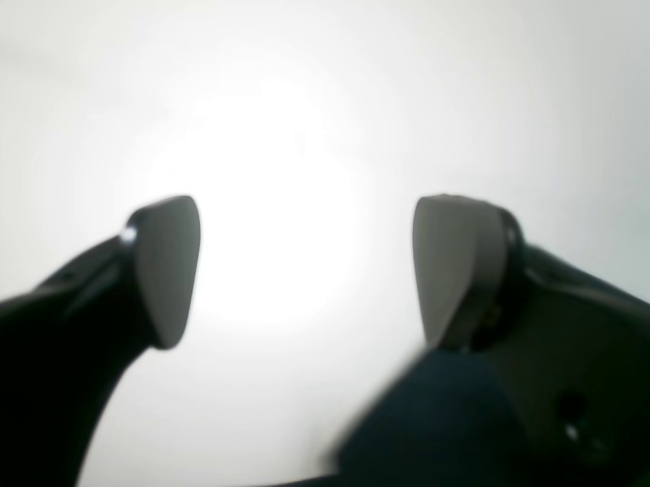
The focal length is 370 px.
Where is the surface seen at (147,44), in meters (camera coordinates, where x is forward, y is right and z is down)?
(0.366, -0.179, -0.201)

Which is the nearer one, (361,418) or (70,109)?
(361,418)

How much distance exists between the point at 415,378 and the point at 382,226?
10.6cm

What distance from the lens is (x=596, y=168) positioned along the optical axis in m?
0.27

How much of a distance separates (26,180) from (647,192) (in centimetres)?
49.5

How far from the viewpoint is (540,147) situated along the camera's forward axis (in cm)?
27.8

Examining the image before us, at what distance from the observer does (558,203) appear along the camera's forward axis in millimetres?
262

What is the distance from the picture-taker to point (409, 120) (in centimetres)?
30.0

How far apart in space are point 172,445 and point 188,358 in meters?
0.05

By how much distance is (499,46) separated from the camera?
31.4cm

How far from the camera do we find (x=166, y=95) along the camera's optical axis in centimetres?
33.8

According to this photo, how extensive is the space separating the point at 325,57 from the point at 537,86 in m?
0.18

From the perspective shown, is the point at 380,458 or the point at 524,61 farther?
the point at 524,61

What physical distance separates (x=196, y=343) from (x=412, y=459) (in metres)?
0.16

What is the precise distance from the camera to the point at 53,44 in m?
0.38

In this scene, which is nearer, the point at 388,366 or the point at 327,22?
the point at 388,366

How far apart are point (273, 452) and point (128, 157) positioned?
0.873 feet

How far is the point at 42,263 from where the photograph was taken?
0.944ft

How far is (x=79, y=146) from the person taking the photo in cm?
32.8

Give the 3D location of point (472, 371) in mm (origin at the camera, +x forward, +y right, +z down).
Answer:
(233, 92, 81)

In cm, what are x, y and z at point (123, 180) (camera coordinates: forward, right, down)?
(30.9, -17.3, -5.4)
